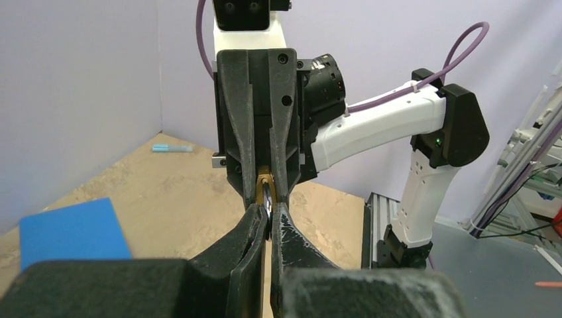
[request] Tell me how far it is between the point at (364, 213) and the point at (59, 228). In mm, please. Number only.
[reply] 732
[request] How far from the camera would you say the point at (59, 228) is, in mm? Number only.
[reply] 574
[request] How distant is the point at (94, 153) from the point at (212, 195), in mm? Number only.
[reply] 314
